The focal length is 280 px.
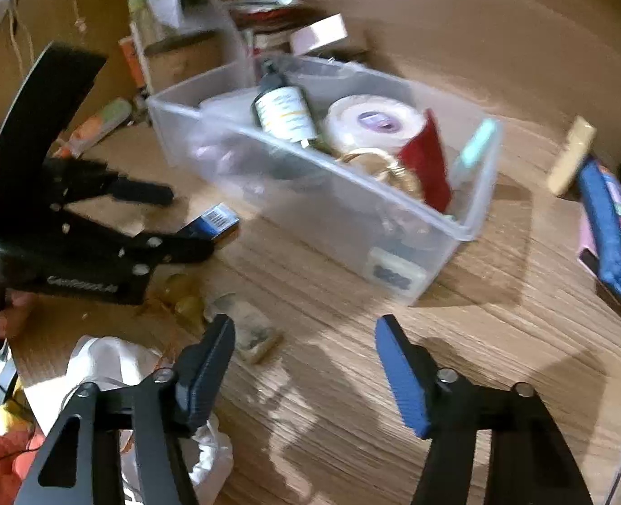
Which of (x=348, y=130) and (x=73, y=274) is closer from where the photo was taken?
(x=73, y=274)

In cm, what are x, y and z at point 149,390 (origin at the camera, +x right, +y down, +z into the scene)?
(-4.6, 3.9, 6.3)

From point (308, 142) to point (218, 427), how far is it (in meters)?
0.16

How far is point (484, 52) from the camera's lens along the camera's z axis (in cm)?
21.2

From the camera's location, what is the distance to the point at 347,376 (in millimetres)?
133

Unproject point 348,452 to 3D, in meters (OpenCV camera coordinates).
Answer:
(0.019, 0.096, 0.108)

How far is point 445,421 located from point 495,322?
0.405 ft

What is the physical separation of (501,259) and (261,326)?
0.18 metres

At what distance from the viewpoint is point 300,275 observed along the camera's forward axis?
0.17 meters

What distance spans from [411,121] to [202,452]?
0.22m

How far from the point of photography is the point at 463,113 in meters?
0.18

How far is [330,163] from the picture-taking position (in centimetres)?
12.0

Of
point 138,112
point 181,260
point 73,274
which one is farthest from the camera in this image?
point 138,112

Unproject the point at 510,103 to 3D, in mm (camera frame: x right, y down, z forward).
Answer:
(242, -178, 235)

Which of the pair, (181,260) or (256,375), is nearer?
(256,375)

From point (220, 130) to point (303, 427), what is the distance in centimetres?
17.1

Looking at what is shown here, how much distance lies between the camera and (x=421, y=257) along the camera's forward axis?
0.12 meters

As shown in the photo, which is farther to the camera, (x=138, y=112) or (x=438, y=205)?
(x=138, y=112)

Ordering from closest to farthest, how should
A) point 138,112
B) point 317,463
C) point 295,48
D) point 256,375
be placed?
point 317,463, point 256,375, point 295,48, point 138,112

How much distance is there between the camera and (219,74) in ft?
0.73

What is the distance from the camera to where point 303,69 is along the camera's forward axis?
0.25 m

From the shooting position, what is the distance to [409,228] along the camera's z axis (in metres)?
0.12

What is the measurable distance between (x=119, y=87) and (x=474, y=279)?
536mm
